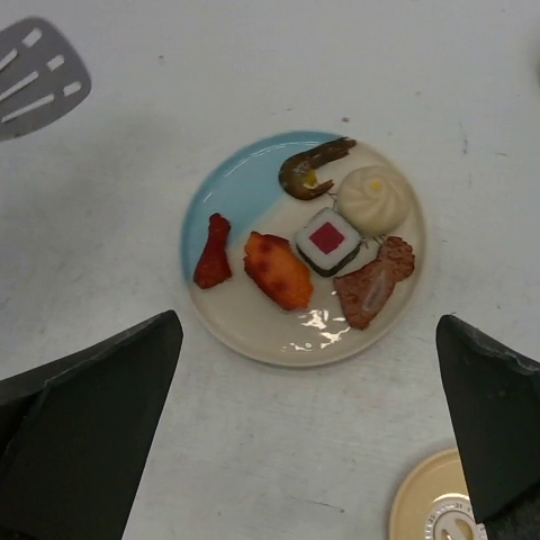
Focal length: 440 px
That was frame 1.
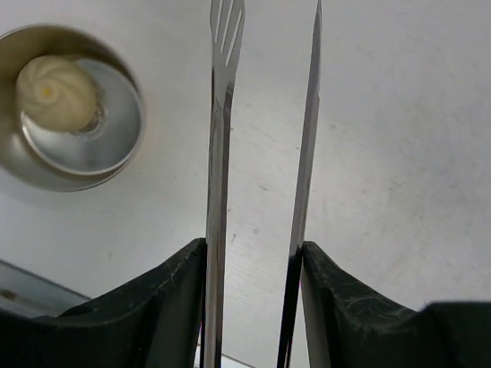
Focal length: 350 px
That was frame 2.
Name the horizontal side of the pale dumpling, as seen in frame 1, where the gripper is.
left
